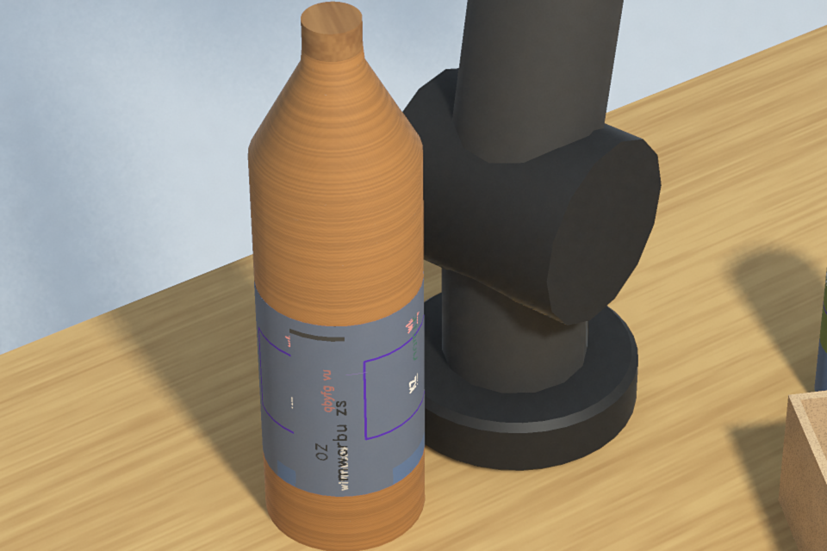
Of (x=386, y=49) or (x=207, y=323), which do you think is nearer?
(x=207, y=323)

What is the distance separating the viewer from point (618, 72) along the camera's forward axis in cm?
308.6

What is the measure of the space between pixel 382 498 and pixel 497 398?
10.3 centimetres

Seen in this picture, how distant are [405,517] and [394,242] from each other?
0.19 m

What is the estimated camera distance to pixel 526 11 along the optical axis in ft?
4.70

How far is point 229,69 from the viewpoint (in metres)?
3.10

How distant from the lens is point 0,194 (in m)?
2.91

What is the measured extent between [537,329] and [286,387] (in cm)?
16.0

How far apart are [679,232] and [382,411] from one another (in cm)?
34.9

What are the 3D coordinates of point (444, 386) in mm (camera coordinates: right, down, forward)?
(17, 62, 1565)

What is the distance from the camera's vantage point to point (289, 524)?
151.1 centimetres

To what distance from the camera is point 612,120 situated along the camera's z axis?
6.025 ft

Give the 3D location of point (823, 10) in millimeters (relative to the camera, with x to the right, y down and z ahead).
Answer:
(467, -302, 3185)

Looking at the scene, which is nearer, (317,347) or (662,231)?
(317,347)

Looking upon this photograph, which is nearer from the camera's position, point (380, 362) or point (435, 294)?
point (380, 362)

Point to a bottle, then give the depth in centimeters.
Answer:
(339, 296), 140.3 centimeters

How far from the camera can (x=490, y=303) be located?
5.004 feet

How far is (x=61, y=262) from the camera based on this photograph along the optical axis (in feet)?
9.24
